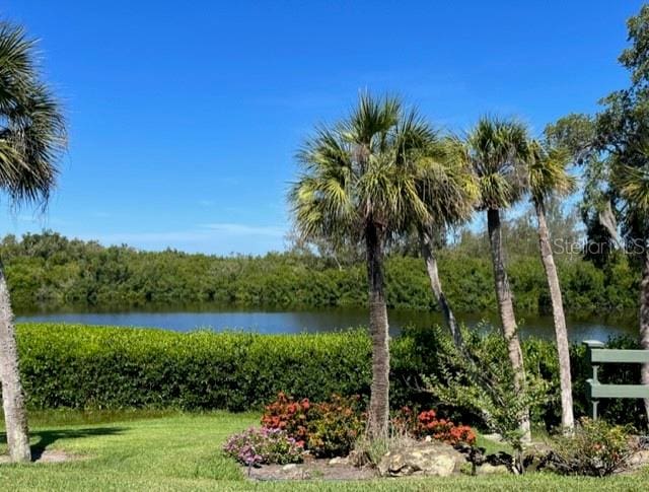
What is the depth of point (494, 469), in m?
5.926
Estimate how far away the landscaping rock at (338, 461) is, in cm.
697.7
